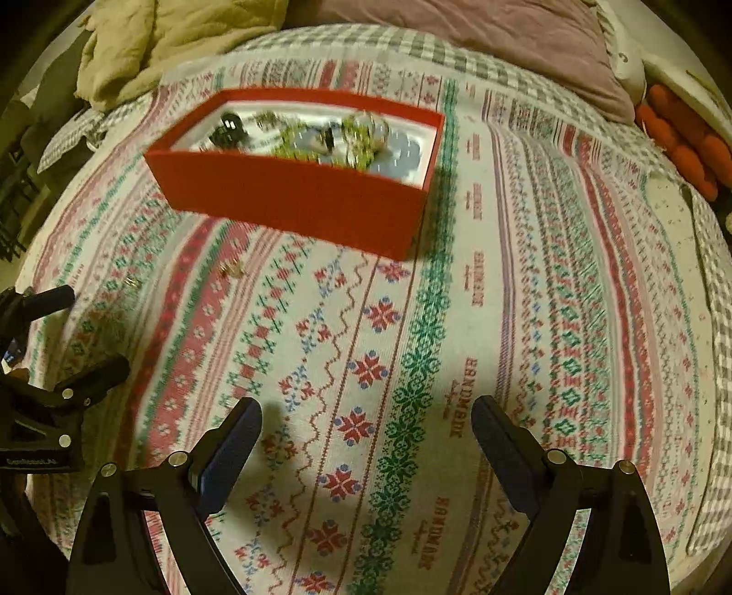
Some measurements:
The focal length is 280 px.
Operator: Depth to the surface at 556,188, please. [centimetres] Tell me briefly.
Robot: Estimated at 19.5 centimeters.
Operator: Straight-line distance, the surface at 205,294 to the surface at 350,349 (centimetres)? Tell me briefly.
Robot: Somewhere around 9.0 centimeters.
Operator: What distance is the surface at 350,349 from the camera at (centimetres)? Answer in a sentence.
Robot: It's 13.7 centimeters away.
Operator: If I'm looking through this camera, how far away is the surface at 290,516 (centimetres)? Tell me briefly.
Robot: 10.3 centimeters from the camera.
